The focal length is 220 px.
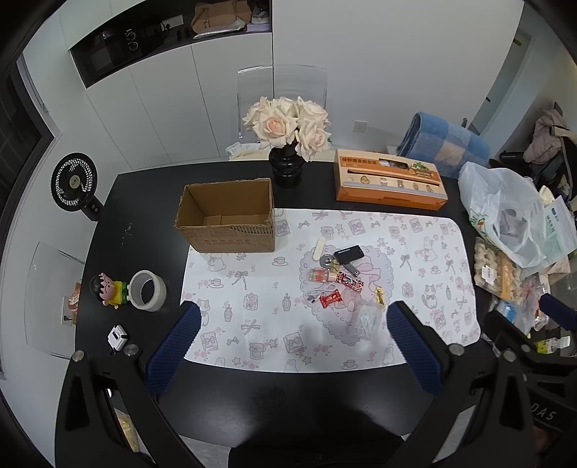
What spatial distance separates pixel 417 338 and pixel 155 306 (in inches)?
20.47

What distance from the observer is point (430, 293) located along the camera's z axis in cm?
47.0

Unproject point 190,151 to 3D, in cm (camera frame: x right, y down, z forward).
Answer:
(-74.0, -63.5, 140.5)

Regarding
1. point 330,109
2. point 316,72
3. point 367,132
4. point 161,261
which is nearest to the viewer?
point 161,261

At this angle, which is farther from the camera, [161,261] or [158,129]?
[158,129]

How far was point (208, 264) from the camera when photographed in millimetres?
495

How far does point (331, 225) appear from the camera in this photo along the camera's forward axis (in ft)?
1.778

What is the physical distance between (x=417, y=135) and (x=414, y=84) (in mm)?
603

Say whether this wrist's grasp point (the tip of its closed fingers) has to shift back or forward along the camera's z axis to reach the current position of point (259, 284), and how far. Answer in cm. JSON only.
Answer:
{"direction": "forward", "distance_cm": 34.9}

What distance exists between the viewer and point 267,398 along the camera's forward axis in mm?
375

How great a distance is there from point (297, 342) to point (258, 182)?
0.341 meters

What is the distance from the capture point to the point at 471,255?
513 mm

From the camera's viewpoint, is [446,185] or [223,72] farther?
[223,72]

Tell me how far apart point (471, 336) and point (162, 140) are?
1.902 m

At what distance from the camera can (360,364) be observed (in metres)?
0.406

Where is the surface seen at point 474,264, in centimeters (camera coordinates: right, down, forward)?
(54.9, 7.6, 50.1)

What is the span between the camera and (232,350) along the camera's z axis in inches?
16.41

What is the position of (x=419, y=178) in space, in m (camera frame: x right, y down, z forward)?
(0.359, -0.172, 0.535)

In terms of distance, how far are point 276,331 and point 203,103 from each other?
4.153 feet

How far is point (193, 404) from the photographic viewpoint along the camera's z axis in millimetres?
356

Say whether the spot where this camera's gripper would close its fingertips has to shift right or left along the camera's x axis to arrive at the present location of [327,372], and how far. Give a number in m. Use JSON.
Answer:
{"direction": "right", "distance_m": 0.075}

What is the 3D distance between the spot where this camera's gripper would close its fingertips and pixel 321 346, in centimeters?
35.7

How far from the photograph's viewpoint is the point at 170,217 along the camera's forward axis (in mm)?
550

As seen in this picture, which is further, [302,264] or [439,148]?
[439,148]

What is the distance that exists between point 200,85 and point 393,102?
44.32 inches

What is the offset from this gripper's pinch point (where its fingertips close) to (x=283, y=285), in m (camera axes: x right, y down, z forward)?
(-0.018, 0.067, 0.349)

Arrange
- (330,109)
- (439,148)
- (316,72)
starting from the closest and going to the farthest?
(439,148) → (316,72) → (330,109)
